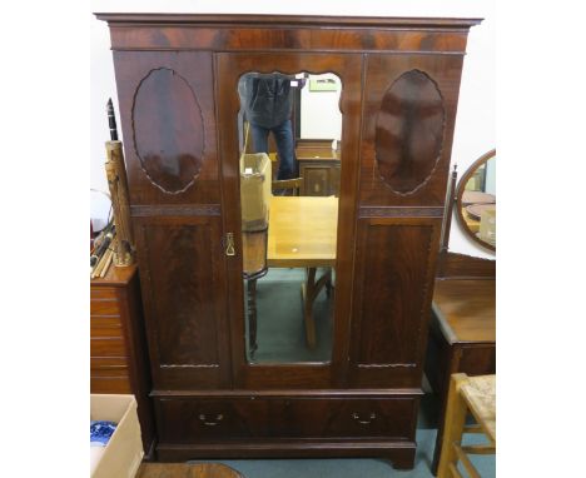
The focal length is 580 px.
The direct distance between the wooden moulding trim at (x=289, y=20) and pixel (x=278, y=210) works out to 0.8 meters.
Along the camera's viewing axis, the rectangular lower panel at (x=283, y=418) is 2.8 meters out.
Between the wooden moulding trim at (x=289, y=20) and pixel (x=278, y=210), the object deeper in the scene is pixel (x=278, y=210).
